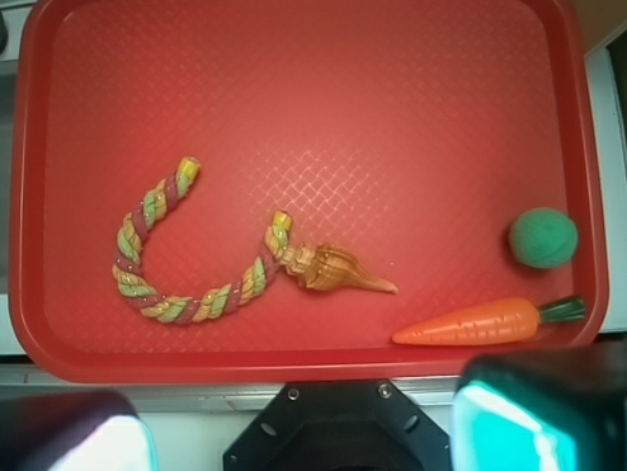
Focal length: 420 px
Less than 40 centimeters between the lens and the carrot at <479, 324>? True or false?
true
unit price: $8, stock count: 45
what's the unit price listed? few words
$8
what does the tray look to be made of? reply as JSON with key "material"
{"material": "plastic"}
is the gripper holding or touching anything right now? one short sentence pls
The gripper isn't holding or touching any of the items.
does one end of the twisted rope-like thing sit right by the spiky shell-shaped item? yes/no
Yes, it does.
